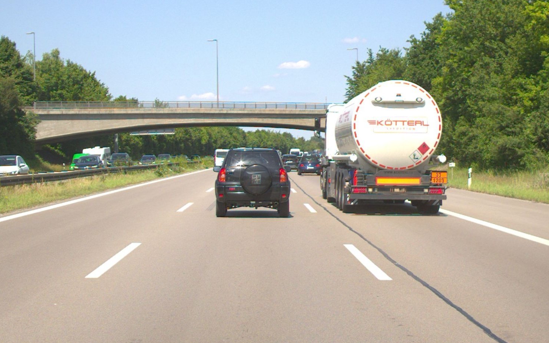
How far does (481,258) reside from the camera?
18927 mm

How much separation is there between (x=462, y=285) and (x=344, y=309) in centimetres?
298

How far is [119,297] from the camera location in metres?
13.2

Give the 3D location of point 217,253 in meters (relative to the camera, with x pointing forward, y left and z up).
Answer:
(19.01, 0.85, -1.22)

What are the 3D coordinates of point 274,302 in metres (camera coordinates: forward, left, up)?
(13.00, 0.01, -1.34)

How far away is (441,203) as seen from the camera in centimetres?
3139

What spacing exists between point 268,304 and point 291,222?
1453 centimetres

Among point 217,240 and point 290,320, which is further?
point 217,240

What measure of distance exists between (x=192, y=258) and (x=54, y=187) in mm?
25390

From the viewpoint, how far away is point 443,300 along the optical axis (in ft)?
43.9

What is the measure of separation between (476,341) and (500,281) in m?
5.15

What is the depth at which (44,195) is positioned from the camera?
3774 centimetres

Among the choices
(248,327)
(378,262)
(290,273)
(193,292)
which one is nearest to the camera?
(248,327)

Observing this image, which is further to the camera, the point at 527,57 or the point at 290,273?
the point at 527,57

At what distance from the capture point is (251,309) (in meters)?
12.3

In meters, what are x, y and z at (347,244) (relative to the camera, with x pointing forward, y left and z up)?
(21.20, -1.22, -1.21)

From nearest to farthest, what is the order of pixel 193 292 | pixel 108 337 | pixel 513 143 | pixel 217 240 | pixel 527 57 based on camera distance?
pixel 108 337 < pixel 193 292 < pixel 217 240 < pixel 513 143 < pixel 527 57

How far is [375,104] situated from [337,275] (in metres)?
15.2

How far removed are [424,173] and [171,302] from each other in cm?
1931

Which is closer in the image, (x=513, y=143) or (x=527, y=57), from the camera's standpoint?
(x=513, y=143)

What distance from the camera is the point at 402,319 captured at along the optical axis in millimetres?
11798

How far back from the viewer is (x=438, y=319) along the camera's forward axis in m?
11.8

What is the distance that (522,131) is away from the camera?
6869 centimetres
